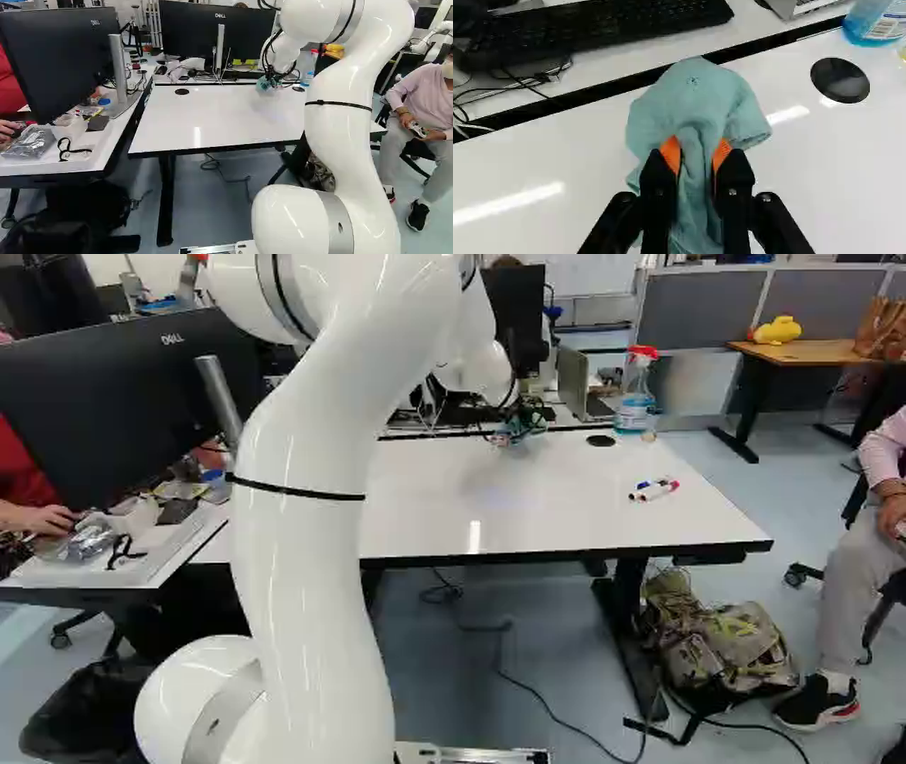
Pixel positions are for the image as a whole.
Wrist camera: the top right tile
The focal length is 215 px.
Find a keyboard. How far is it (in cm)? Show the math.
Pixel: (600, 24)
Edges: (468, 46), (725, 0)
Size in the image = √((725 − 468)² + (46 − 0)²) = 261 px
Physical size ≈ 43.4 cm
Distance from the camera = focal length × physical size ÷ size in the image = 215 × 43.4 ÷ 261 = 35.8 cm
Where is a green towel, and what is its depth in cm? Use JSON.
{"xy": [691, 96], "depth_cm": 14.0}
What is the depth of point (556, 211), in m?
0.251
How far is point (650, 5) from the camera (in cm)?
38.7
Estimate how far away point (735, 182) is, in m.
0.113
